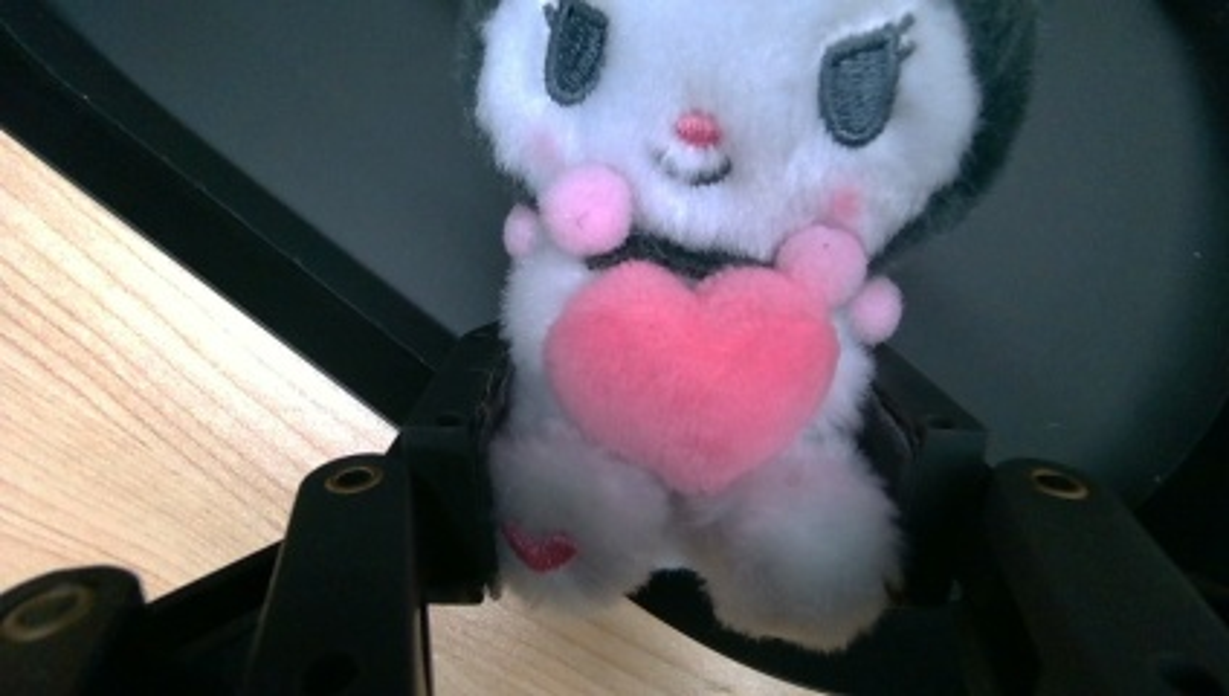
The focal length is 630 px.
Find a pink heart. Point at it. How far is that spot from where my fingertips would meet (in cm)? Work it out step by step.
Where the fingertips would meet: pixel (663, 384), depth: about 11.2 cm
Pink heart: pixel (688, 369), depth: about 5.9 cm
Forward = object depth - fingertip depth = 5.9 - 11.2 = -5.3 cm
Right of the fingertips: about -0.2 cm
Down from the fingertips: about -0.4 cm
Distance = sqrt(forward^2 + right^2 + down^2) = sqrt((-5.3)^2 + (-0.2)^2 + (-0.4)^2) = 5.3 cm
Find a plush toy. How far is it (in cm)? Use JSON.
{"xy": [740, 140], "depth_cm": 6.0}
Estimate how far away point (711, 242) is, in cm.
6.4
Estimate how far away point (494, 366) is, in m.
0.08
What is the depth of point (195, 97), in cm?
12.1
